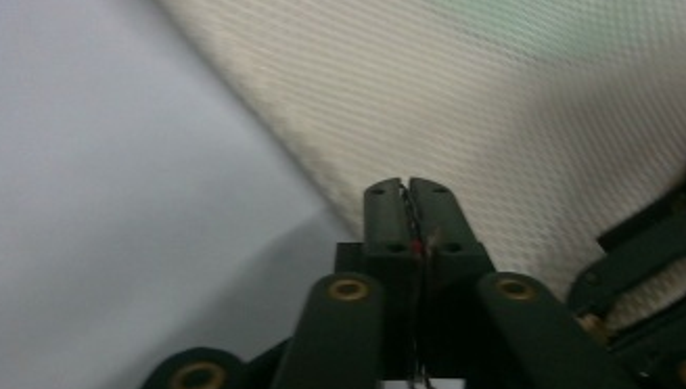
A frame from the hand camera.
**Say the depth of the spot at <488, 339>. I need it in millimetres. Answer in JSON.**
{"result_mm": 61}

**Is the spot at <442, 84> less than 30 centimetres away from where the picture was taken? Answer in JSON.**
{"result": true}

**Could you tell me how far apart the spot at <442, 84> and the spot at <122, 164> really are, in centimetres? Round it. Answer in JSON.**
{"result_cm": 11}

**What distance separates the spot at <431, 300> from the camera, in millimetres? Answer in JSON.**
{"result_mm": 73}

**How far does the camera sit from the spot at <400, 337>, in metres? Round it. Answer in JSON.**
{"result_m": 0.07}

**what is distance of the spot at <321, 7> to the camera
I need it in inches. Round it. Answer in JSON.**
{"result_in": 6}

